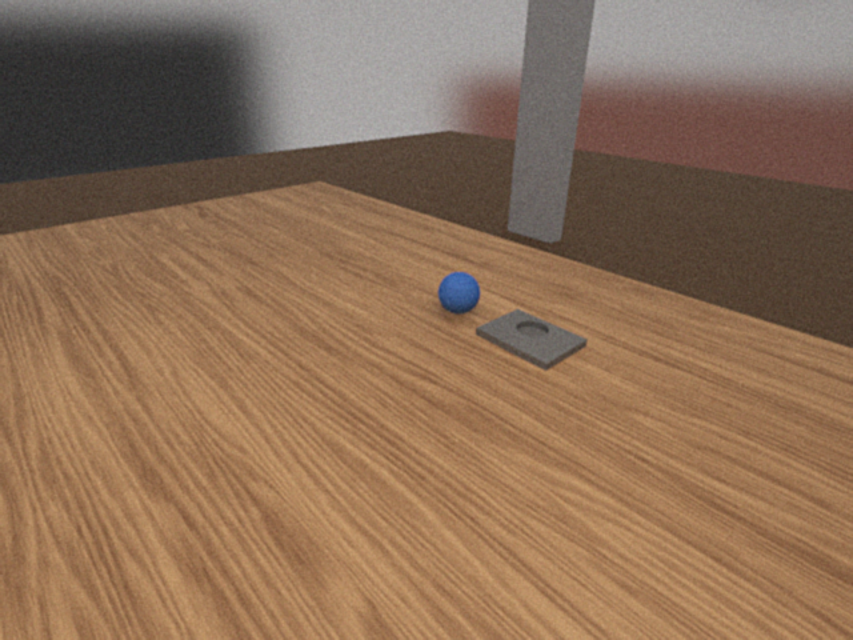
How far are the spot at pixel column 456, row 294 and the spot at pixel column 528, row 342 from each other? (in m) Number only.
0.09
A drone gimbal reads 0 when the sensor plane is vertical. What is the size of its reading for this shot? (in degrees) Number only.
28
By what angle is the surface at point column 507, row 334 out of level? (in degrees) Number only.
1
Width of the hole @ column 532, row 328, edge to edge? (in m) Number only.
0.03
